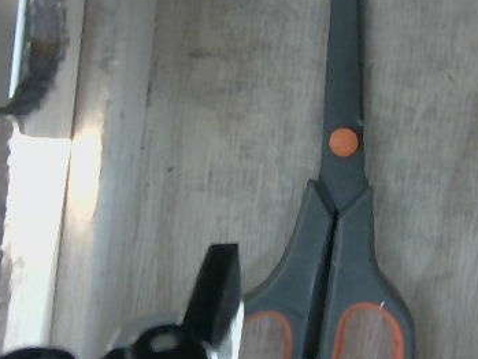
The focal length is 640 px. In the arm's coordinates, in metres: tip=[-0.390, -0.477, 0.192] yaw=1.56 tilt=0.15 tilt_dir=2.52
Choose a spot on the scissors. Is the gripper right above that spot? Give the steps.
Scissors: at (326, 280)
Spot straight below the gripper: (346, 210)
Gap right in the image ≈ -0.007 m
Gap up in the image ≈ -0.024 m
Image right, in the arm's axes = (cos(yaw), sin(yaw)) = (cos(1.56), sin(1.56)) = (0.011, 1.000)
Image up, in the arm's axes = (-sin(yaw), cos(yaw)) = (-1.000, 0.011)
Move = gap right * image right + gap up * image up = -0.007 * (0.011, 1.000) + (-0.024) * (-1.000, 0.011) = (0.024, -0.007) m
New position = tip + move = (-0.390, -0.477) + (0.024, -0.007) = (-0.366, -0.484) m
Length of the move = sqrt(0.024^2 + (-0.007)^2) = 0.025 m
Lined up (within 0.02 m)? 0.025 >= 0.02, so no
